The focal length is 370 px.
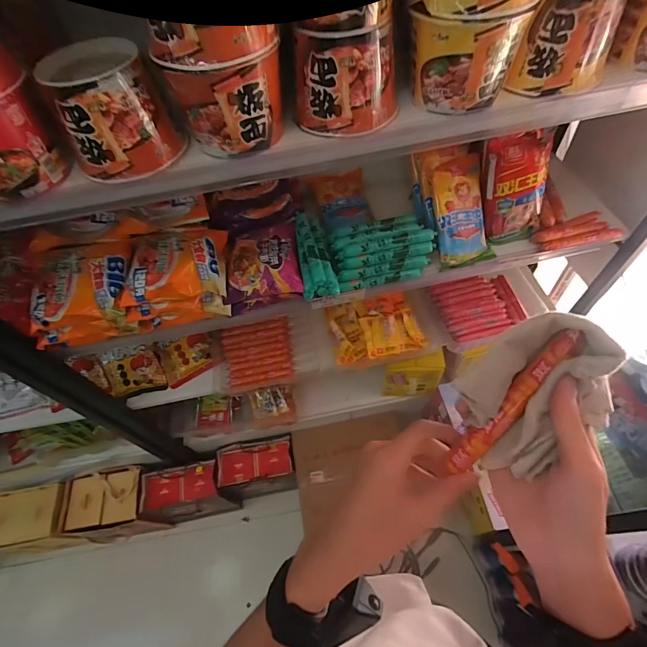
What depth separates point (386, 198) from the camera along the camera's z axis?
96.3cm

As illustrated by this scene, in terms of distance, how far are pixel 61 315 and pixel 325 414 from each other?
2.782ft

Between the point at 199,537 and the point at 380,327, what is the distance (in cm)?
126.8

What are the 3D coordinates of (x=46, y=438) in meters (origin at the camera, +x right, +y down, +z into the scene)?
(-0.825, 0.341, 1.108)

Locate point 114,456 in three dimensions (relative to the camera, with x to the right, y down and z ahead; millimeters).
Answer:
(-712, 454, 1266)

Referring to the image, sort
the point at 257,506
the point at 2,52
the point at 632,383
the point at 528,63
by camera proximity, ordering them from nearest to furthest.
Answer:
the point at 2,52, the point at 528,63, the point at 632,383, the point at 257,506

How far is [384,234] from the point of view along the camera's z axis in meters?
0.690

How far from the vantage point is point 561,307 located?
4.040 ft

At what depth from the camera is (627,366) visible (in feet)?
3.595

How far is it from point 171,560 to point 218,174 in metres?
1.680

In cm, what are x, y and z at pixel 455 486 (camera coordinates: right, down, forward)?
(10.5, 13.1, 29.8)

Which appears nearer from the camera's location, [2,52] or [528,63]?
[2,52]

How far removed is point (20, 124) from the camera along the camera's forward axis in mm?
405

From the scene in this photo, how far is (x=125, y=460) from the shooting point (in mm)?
1291

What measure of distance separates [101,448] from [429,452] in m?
1.241

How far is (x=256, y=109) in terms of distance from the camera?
0.434m

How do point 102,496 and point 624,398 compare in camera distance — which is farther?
point 102,496

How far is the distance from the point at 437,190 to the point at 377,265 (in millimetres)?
179

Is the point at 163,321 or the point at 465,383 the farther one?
the point at 163,321

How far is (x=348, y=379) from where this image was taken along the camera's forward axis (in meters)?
1.241

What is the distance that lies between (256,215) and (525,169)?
49.1cm

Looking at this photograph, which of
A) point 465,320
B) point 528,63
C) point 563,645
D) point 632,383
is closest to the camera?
point 563,645

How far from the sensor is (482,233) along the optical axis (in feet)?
2.374
